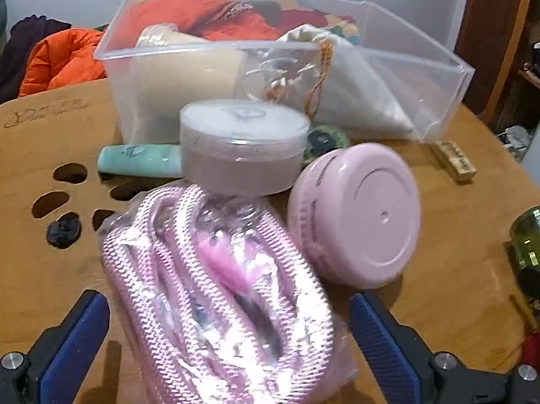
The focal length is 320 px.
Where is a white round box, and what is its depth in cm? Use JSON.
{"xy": [243, 149], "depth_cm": 13.4}
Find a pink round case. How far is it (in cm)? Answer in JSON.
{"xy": [361, 212], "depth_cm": 11.7}
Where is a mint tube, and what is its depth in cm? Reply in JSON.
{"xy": [137, 159], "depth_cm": 18.1}
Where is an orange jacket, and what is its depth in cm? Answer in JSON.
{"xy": [61, 60], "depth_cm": 40.8}
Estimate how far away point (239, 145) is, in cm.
13.3
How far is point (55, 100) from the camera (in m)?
0.254
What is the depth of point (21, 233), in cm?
15.9
